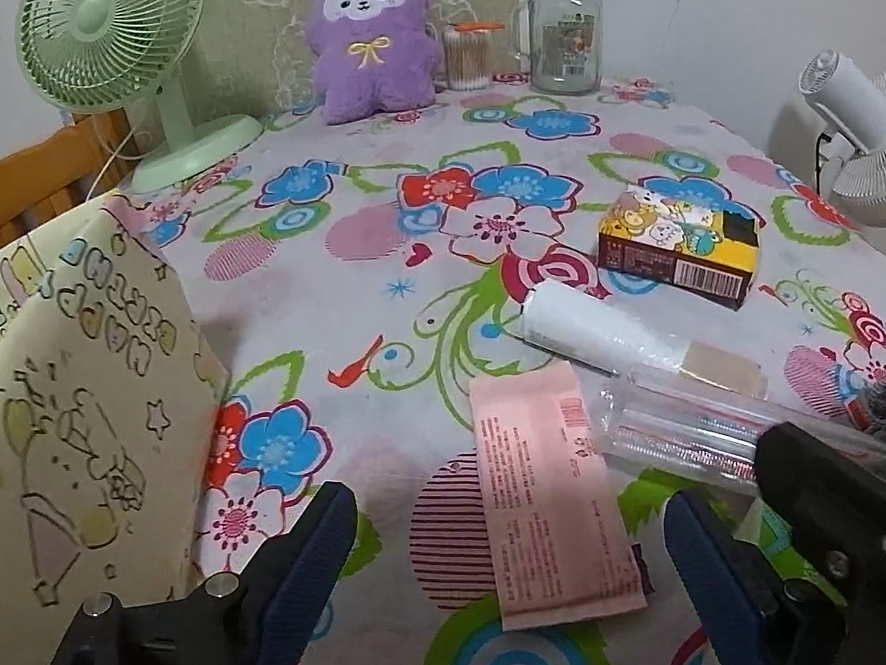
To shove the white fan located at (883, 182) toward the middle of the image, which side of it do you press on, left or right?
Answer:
Right
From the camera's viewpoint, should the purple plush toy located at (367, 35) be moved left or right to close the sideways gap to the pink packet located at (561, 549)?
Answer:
Right
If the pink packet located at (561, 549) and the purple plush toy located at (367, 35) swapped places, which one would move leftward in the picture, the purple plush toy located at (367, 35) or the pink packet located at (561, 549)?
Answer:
The pink packet
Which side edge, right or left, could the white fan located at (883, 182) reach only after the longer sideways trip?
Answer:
Left
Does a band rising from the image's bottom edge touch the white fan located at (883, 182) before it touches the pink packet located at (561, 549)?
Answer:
No
